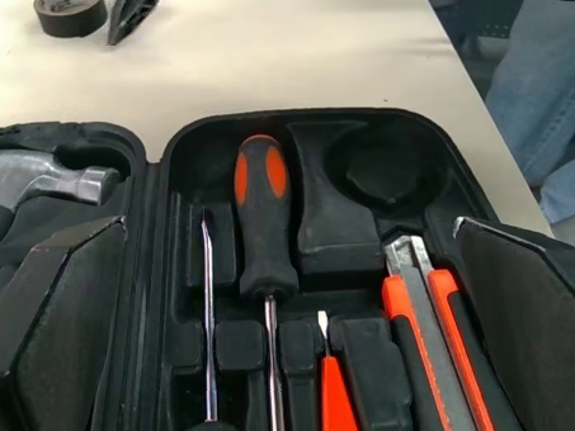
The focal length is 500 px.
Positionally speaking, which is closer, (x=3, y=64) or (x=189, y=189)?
(x=189, y=189)

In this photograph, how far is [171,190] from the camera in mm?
220

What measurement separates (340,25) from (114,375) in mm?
284

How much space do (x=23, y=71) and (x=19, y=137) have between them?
0.263ft

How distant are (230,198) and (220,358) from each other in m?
0.079

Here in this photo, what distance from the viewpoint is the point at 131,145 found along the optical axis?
0.234 meters

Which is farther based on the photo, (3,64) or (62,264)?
(3,64)

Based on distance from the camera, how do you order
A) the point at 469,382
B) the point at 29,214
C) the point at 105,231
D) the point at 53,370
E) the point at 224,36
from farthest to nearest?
the point at 224,36 > the point at 29,214 > the point at 469,382 > the point at 105,231 > the point at 53,370

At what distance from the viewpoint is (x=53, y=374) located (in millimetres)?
66

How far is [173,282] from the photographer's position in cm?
19.2

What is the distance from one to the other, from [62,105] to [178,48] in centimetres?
8.5

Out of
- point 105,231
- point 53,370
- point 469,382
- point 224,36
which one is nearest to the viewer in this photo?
point 53,370

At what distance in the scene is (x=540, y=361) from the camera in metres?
0.077

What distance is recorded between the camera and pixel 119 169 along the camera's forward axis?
237mm

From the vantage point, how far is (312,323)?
18.6 cm

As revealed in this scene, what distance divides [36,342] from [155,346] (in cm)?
11.6

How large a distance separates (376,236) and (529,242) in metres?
0.128

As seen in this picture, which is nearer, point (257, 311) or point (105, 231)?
point (105, 231)

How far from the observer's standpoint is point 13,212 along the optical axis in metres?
0.213

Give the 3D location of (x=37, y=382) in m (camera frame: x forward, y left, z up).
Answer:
(0.061, 0.032, -0.021)

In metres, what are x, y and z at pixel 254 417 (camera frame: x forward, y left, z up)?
(0.166, 0.011, -0.067)

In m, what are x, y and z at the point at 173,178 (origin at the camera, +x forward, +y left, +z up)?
(0.224, 0.052, 0.017)

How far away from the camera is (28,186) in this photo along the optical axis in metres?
0.221
